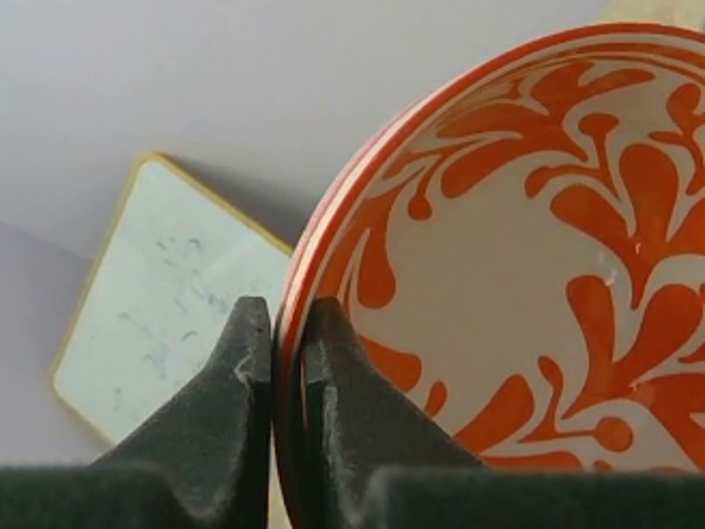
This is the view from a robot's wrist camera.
* **more distant of pixel 97,441 / the red-orange bowl at pixel 602,267:** pixel 97,441
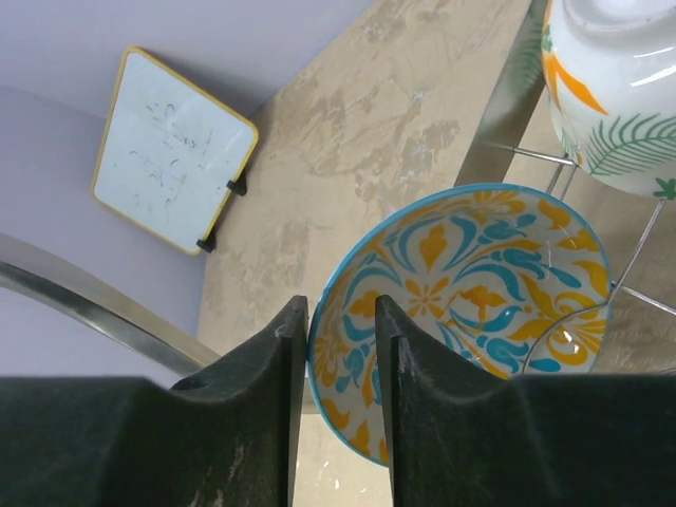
* **more distant of the blue-and-orange bowl at pixel 476,285 / pixel 229,261:** pixel 229,261
